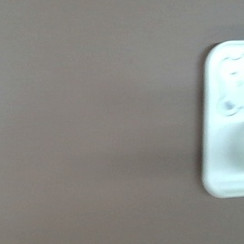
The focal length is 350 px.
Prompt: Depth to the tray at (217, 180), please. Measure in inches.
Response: The tray at (217, 180) sits about 20.9 in away.

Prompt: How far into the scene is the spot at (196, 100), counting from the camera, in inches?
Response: The depth is 20.4 in.

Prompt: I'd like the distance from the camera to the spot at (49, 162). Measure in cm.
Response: Its depth is about 48.7 cm.

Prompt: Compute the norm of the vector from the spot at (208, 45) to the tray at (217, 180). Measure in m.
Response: Around 0.195 m.

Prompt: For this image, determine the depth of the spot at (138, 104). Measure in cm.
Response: The spot at (138, 104) sits about 50.3 cm away.

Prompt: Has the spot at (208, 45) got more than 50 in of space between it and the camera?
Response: no

